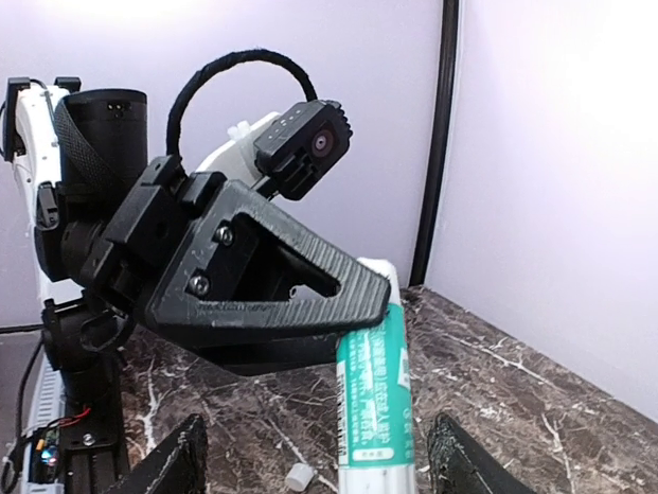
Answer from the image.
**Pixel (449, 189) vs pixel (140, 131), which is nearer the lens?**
Pixel (140, 131)

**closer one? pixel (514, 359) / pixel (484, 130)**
Pixel (514, 359)

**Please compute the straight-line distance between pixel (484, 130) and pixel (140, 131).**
About 29.3 inches

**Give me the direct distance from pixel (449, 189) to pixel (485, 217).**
About 5.0 inches

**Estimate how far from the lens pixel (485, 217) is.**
About 29.9 inches

